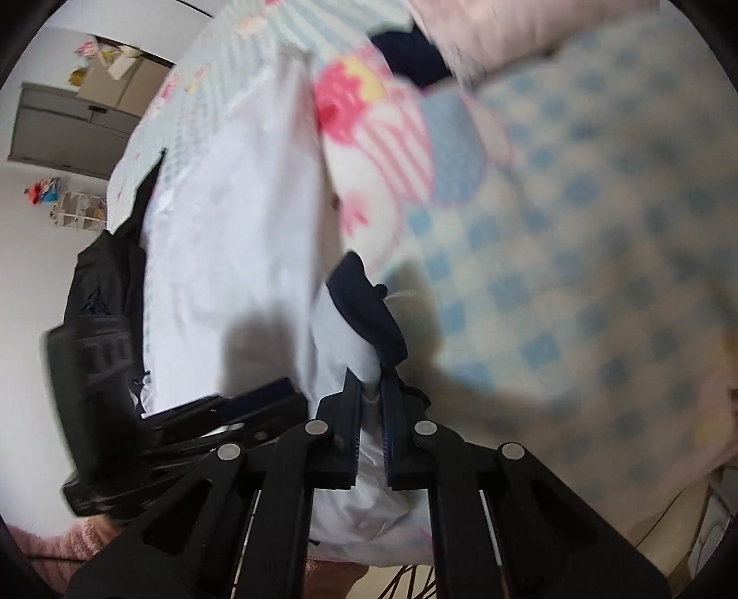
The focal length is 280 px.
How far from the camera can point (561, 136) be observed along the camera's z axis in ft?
0.420

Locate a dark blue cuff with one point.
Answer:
(370, 308)

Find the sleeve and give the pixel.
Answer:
[341, 336]

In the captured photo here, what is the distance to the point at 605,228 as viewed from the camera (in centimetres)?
12.7
